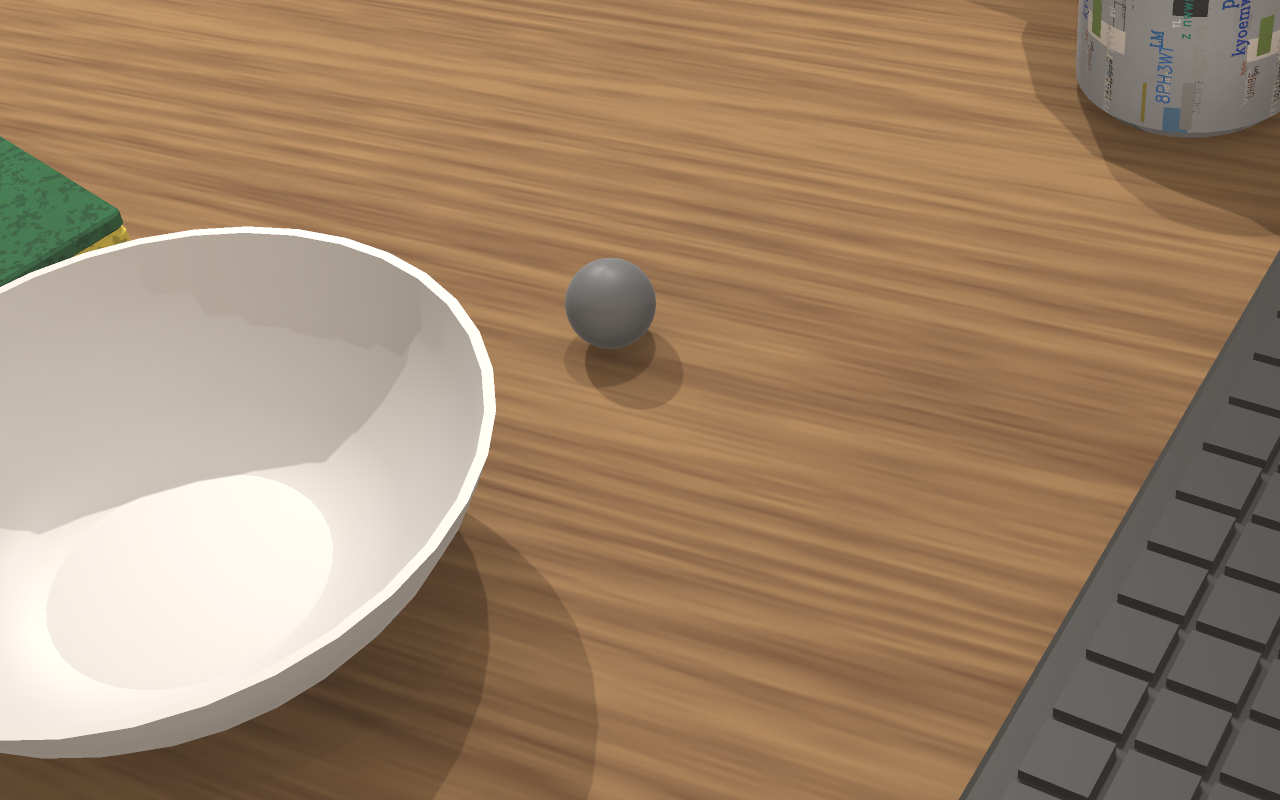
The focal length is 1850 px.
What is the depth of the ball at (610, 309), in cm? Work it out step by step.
Real size ≈ 2.6 cm
Opposite edges: (610, 258), (610, 348)
Apparent size = 348 - 258 = 90 px
Depth = focal length × real size / apparent size = 1850 × 2.6 / 90 = 53.4 cm
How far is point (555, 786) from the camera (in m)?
0.43
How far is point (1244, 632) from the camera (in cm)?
42.3
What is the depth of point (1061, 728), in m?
0.41
